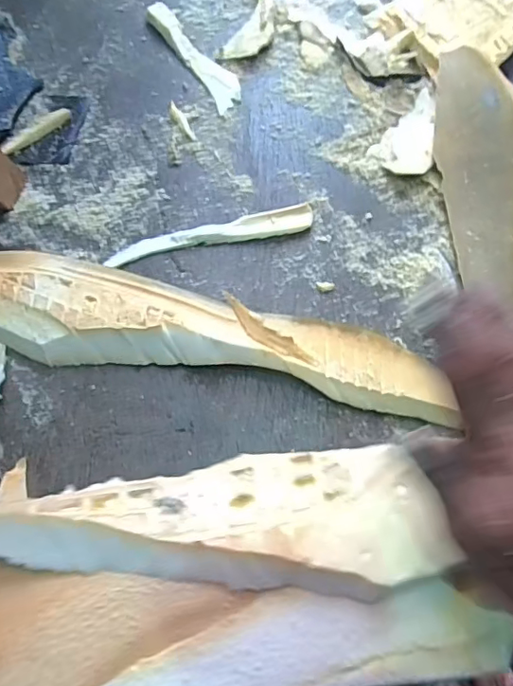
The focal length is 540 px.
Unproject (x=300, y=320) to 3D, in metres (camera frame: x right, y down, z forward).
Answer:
(0.049, -0.025, 0.604)

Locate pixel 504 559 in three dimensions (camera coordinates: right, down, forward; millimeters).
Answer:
(117, 103, 258)

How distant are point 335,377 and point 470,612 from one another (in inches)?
11.57

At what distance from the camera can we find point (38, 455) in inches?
22.76

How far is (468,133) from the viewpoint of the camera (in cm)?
66.7

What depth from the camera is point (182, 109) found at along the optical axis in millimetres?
735

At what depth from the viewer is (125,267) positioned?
65.6cm

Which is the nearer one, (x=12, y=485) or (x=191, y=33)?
(x=12, y=485)

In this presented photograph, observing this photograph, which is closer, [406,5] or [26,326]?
[26,326]

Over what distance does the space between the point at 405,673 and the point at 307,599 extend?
0.066 metres

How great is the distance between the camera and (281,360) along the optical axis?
0.584 metres

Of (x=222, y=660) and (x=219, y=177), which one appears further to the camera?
(x=219, y=177)

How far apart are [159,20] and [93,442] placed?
606 mm

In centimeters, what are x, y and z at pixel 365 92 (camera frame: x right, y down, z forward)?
(14.8, -34.0, 72.9)

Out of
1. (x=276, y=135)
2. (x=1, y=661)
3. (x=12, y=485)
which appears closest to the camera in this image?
(x=1, y=661)

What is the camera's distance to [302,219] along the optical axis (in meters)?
0.662

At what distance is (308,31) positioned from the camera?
0.770m

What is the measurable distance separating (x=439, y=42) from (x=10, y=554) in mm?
767

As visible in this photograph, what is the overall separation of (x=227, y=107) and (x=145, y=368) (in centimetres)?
38.6

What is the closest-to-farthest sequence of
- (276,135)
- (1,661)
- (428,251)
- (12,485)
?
1. (1,661)
2. (12,485)
3. (428,251)
4. (276,135)

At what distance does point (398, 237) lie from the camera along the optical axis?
2.185 ft

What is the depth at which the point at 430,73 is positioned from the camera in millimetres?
723

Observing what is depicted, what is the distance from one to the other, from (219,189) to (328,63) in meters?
0.251
